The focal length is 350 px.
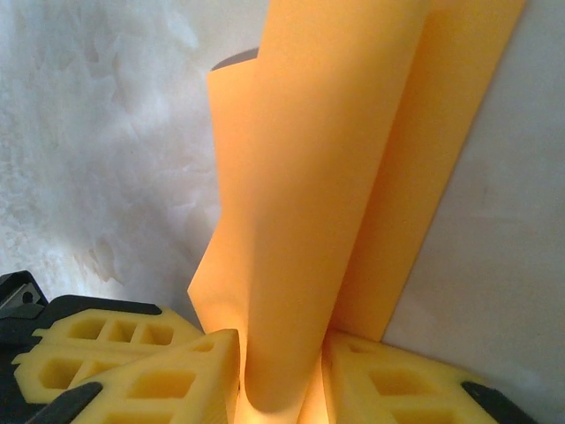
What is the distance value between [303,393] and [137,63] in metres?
0.122

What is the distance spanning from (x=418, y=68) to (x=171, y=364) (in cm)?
7.4

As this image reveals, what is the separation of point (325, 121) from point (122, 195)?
12.7 centimetres

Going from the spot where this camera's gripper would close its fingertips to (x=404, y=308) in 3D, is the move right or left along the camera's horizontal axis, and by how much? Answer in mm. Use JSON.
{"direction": "right", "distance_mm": 26}

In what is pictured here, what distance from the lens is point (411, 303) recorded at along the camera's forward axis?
0.241ft

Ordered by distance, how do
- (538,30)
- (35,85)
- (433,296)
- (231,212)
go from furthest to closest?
(35,85) → (231,212) → (433,296) → (538,30)

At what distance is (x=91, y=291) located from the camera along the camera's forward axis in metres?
0.231

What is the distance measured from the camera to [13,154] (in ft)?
0.947

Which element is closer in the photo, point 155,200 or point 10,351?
point 10,351

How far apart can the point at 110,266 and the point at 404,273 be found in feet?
0.563

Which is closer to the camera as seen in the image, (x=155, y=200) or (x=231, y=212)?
(x=231, y=212)

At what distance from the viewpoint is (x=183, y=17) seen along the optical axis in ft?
0.333

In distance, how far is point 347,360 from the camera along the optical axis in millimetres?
73

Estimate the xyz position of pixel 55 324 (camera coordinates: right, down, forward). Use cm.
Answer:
(-7.8, 3.7, 11.7)

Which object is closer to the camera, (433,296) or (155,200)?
(433,296)

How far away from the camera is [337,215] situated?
68 millimetres

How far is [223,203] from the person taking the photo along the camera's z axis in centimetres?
10.3

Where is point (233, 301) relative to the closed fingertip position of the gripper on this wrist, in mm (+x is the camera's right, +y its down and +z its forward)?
(-16, -9, 15)

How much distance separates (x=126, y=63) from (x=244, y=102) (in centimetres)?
7.1

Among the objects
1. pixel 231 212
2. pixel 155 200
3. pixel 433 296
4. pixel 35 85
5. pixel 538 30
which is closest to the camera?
pixel 538 30

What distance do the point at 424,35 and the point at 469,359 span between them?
0.061 meters

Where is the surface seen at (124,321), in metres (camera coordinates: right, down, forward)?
(-0.057, 0.038, 0.124)

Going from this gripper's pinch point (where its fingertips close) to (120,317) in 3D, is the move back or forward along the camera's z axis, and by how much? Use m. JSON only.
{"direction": "forward", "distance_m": 0.032}

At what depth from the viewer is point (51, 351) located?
0.107 m

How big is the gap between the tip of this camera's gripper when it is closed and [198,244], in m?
0.051

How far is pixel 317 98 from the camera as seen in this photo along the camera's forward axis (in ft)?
0.207

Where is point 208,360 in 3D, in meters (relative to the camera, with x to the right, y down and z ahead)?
(-0.016, 0.030, 0.073)
